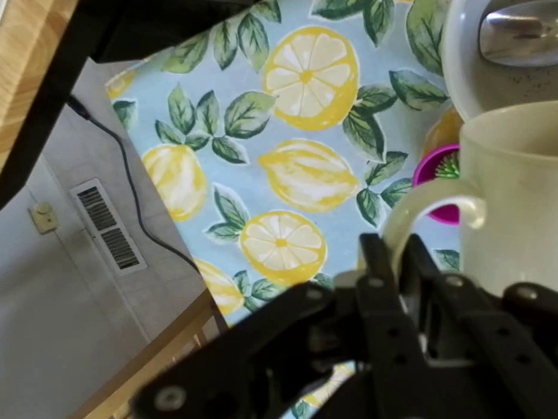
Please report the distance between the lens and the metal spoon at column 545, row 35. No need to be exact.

0.25 meters

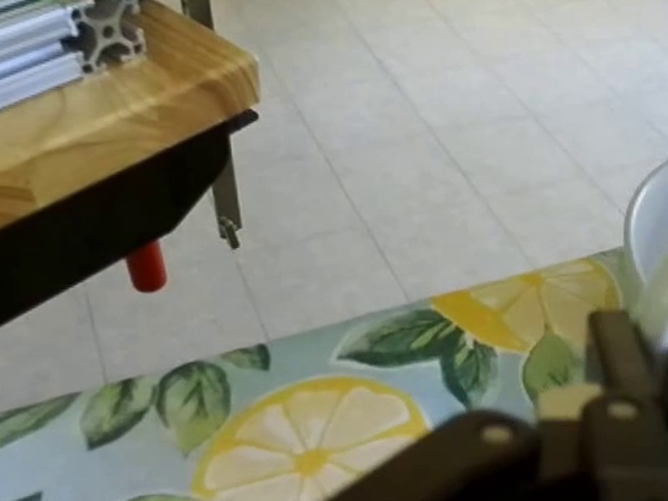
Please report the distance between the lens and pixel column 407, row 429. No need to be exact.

0.30 meters

